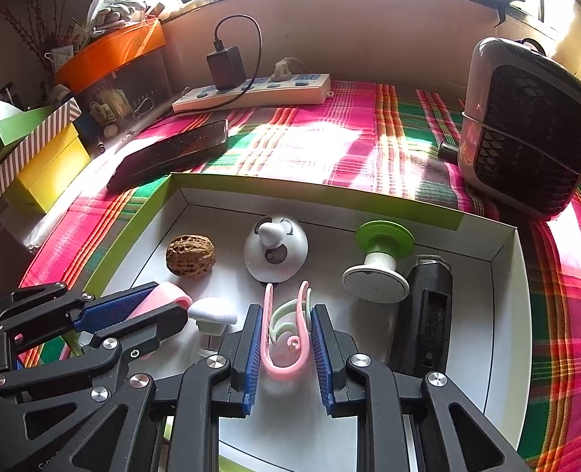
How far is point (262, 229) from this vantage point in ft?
0.455

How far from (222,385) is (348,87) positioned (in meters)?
0.411

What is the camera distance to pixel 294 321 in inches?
4.42

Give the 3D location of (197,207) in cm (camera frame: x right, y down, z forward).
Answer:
(-7.6, -2.4, 19.8)

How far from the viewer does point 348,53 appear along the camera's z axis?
361 millimetres

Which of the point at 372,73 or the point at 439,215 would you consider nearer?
the point at 439,215

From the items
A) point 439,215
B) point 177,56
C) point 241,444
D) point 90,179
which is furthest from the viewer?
point 177,56

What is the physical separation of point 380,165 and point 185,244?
167 mm

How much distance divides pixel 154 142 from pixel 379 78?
1.282 feet

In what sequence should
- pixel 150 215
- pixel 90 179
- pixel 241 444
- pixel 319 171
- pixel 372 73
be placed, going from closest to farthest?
pixel 241 444 < pixel 150 215 < pixel 319 171 < pixel 90 179 < pixel 372 73

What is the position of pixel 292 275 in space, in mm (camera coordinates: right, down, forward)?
(1, 21, 135)

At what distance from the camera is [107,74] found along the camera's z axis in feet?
1.037

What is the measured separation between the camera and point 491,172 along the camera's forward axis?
143mm

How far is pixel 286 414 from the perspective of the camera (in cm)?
9.9

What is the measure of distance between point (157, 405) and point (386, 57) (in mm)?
508

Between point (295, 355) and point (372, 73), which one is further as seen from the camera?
point (372, 73)

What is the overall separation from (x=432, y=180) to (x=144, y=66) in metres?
0.570

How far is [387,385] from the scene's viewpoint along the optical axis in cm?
6.3

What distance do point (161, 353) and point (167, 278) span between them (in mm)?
53

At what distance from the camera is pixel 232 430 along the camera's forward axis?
0.312 feet

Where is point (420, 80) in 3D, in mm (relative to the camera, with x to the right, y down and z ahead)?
(230, -278, 348)

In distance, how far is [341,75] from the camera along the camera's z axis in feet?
1.298

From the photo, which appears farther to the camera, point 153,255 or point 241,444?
point 153,255
